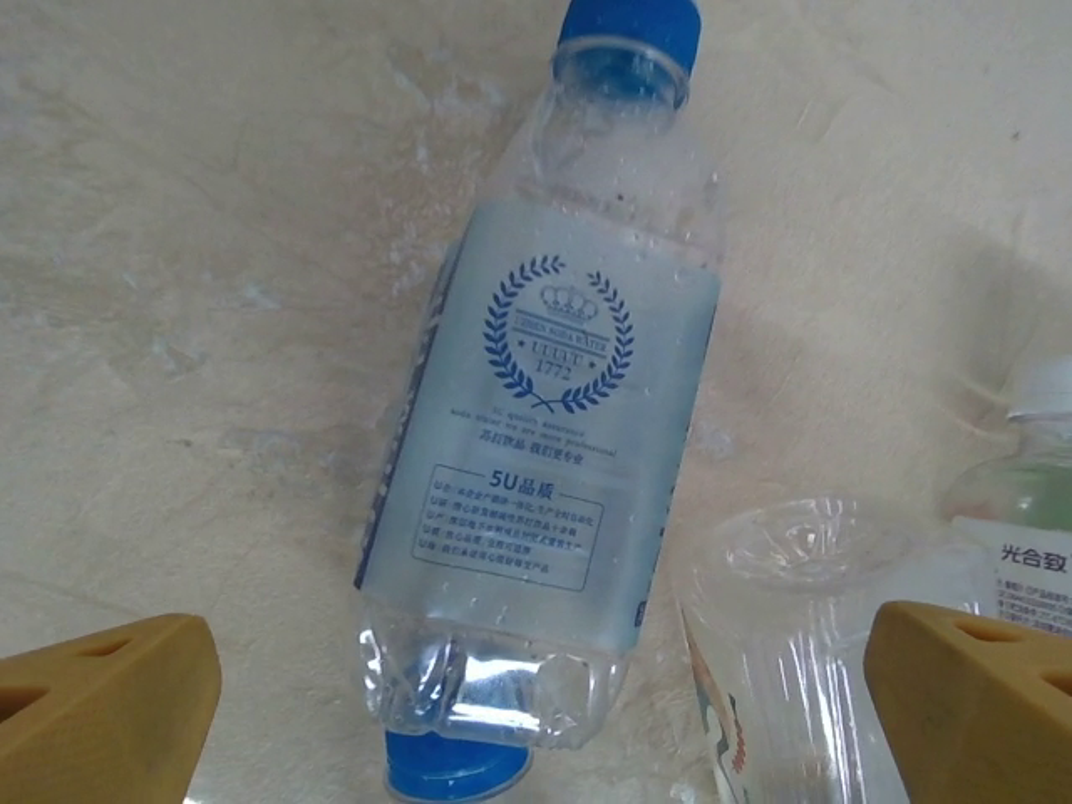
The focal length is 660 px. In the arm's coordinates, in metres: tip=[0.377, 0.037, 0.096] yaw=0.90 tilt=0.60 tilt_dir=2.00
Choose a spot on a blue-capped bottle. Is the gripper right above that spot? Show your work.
Blue-capped bottle: pixel (523, 501)
Where the gripper would land: (494, 598)
Gap right in the picture ~ 0.006 m
Gap up in the picture ~ 0.017 m
Picture right, in the arm's axes = (cos(yaw), sin(yaw)) = (cos(0.90), sin(0.90)) = (0.622, 0.783)
Picture up, in the arm's axes = (-sin(yaw), cos(yaw)) = (-0.783, 0.622)
Move = gap right * picture right + gap up * picture up = 0.006 * (0.622, 0.783) + 0.017 * (-0.783, 0.622) = (-0.010, 0.015) m
Goal = tip + move = (0.377, 0.037) + (-0.010, 0.015) = (0.367, 0.052) m
Distance to move = sqrt((-0.010)**2 + 0.015**2) = 0.018 m
Lined up (within 0.02 m)? 0.018 < 0.02, so yes
